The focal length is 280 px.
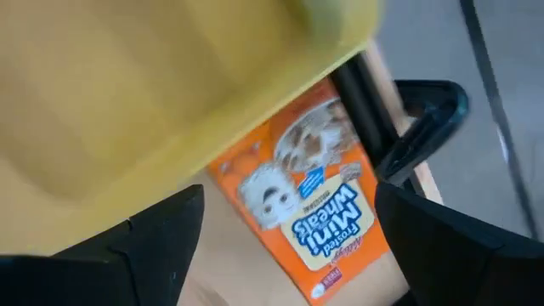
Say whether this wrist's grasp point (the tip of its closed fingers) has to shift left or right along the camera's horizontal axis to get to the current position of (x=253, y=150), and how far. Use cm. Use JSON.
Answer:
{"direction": "left", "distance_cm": 1.8}

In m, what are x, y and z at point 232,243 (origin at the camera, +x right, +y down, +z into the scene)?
(-0.025, 0.060, 0.183)

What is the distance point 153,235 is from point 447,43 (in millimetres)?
1446

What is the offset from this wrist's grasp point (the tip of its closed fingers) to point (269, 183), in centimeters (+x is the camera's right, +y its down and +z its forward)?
(-1.1, -0.3, 2.6)

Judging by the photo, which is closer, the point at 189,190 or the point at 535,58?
the point at 189,190

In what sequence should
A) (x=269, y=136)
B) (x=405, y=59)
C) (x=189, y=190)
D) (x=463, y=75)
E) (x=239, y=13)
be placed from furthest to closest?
(x=463, y=75) > (x=405, y=59) > (x=239, y=13) > (x=269, y=136) > (x=189, y=190)

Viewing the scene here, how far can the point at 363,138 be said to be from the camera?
182mm

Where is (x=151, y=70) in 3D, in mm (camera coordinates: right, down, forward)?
(-64, -44, 149)

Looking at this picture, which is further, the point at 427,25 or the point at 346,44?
the point at 427,25

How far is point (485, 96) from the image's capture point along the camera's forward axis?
129.3cm

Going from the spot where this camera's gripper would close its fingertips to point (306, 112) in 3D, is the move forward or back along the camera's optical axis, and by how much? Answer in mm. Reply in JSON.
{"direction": "forward", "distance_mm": 24}

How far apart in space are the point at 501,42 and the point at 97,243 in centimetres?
171.1

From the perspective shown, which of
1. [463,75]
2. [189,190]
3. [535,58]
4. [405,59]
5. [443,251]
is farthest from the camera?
[535,58]

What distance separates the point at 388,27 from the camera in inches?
42.48

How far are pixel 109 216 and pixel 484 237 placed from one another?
170 mm

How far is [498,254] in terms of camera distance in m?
0.057

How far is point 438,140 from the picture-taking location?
0.168 meters

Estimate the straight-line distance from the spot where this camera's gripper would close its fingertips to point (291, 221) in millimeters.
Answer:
41

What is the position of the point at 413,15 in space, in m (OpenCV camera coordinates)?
(0.577, -0.549, 1.102)

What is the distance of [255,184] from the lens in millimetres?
134

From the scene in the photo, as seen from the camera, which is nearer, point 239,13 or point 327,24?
point 327,24

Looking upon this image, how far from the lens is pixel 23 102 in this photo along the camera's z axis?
13.5cm

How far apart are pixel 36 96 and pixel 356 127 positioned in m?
0.180

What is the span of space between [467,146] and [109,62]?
1568mm

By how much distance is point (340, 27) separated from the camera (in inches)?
4.68

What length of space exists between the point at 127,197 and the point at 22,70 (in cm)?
8.0

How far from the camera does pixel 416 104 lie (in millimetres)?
190
